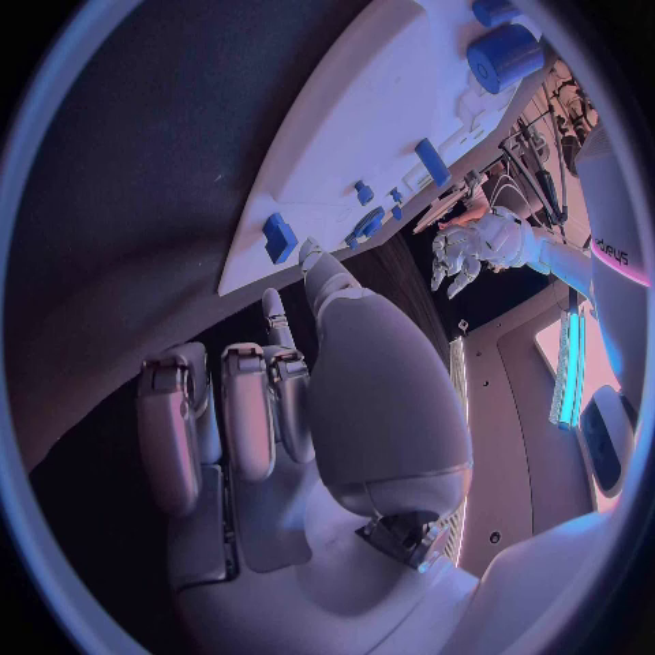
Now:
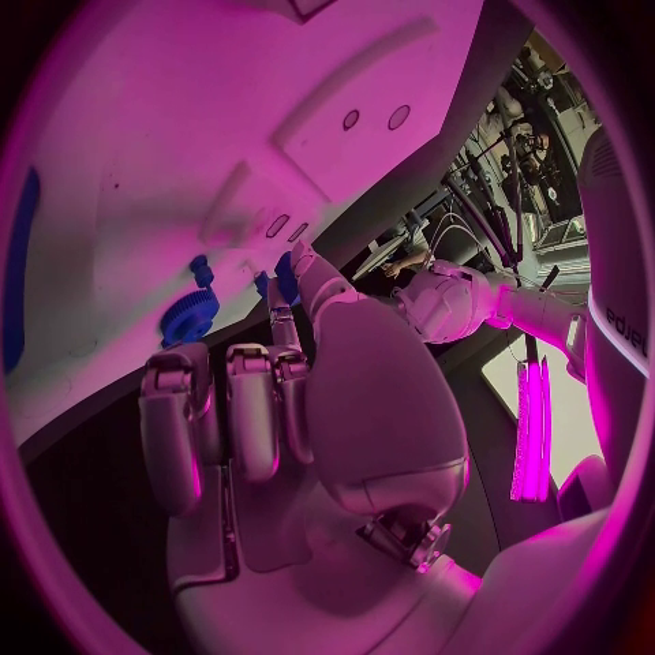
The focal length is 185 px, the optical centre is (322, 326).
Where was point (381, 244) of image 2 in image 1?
[441, 198]
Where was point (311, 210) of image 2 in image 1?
hidden
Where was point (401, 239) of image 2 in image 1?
[461, 193]
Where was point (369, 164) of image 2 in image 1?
[460, 151]
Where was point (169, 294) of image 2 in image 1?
[375, 203]
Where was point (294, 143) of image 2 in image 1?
[445, 149]
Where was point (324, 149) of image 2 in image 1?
[450, 150]
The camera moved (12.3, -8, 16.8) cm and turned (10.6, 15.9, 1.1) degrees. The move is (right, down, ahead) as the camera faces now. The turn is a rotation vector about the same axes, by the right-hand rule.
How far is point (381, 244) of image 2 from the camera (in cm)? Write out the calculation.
In image 1: (441, 198)
Lens distortion: too large to triangulate
Depth by eye ≈ 147.1 cm
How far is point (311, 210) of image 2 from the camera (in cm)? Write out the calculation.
In image 1: hidden, so can't triangulate
Depth by eye ≈ 16.2 cm
